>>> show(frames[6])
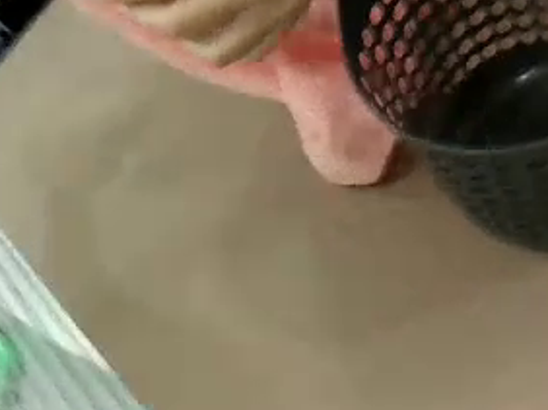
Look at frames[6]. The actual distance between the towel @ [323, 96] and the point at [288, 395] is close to 286mm.
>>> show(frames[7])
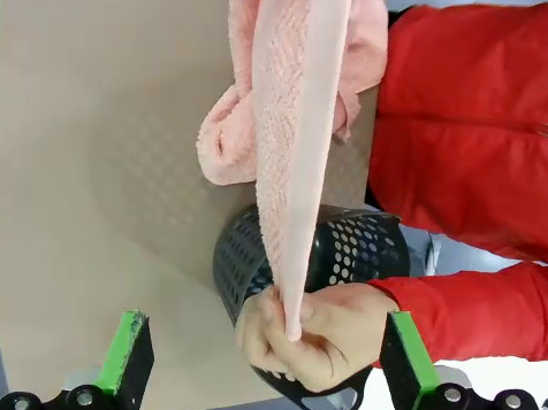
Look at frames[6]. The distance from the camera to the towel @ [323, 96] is 681mm.
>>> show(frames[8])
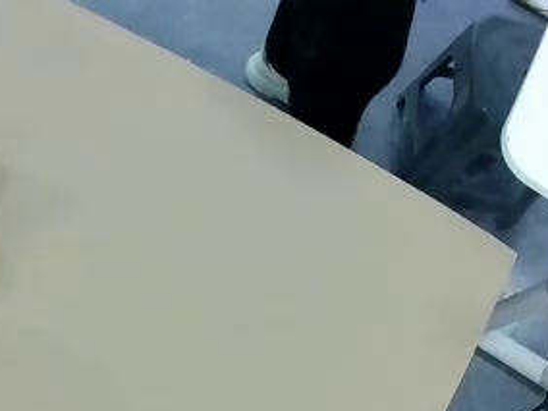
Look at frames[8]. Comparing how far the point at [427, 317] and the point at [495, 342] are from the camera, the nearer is the point at [427, 317].
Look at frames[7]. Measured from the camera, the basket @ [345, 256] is 638mm away.
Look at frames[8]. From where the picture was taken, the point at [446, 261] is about 699mm away.
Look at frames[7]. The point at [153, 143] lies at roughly 549mm from the camera.
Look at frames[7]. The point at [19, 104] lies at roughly 461mm from the camera.
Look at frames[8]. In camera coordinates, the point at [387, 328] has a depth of 668mm.
